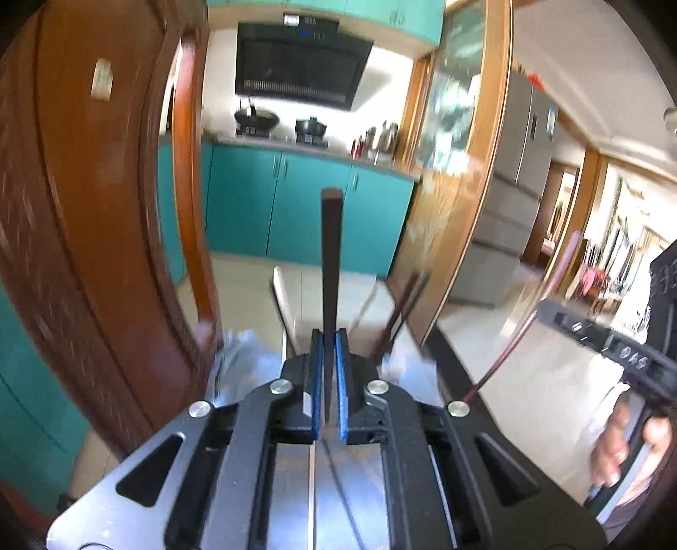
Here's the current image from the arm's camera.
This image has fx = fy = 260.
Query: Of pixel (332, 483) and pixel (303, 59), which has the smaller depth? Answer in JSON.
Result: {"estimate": "pixel (332, 483)"}
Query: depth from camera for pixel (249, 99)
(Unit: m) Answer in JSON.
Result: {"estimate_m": 1.59}
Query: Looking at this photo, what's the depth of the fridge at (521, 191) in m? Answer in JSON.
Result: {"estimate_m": 1.40}
